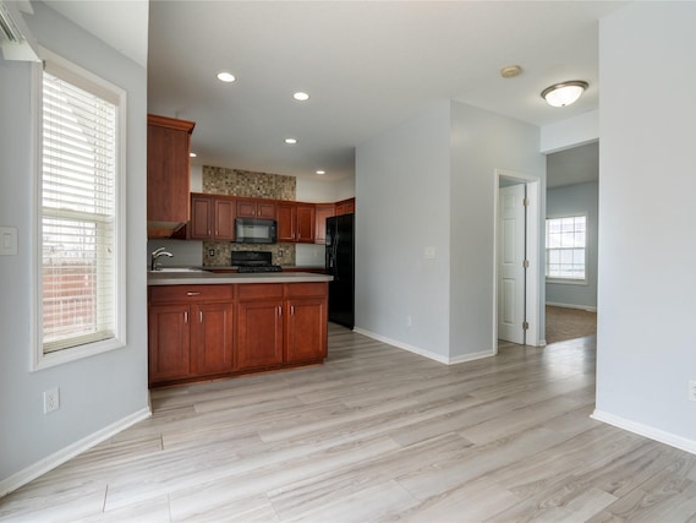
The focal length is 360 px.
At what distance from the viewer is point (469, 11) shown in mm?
2319

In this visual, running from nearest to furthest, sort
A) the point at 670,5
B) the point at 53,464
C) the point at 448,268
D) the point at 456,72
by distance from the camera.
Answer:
the point at 53,464, the point at 670,5, the point at 456,72, the point at 448,268

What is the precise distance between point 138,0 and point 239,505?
245cm

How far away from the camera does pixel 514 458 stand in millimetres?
1971

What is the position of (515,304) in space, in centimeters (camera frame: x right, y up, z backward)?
(218, -56, -471)

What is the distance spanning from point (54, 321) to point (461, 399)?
108 inches

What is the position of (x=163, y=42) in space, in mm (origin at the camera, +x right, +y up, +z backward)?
(-1366, 1618, -2608)

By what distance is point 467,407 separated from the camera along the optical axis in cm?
266

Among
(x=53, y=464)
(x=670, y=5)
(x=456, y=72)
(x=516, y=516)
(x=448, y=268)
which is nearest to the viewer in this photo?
(x=516, y=516)

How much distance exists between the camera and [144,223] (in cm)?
239

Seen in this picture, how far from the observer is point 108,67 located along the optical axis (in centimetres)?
213

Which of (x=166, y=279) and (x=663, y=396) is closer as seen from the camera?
(x=663, y=396)

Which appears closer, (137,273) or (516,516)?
(516,516)

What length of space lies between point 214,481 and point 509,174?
4102 mm

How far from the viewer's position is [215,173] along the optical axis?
6.41 metres

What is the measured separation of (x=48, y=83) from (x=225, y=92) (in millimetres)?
1845

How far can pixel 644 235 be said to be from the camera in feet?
7.42

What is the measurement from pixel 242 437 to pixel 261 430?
0.43 ft

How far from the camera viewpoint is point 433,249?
12.8ft

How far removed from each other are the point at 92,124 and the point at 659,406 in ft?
12.5

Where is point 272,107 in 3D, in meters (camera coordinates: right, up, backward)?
(-0.81, 1.65, -3.80)

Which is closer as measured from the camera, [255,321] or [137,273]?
[137,273]

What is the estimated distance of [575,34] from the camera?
2606 millimetres
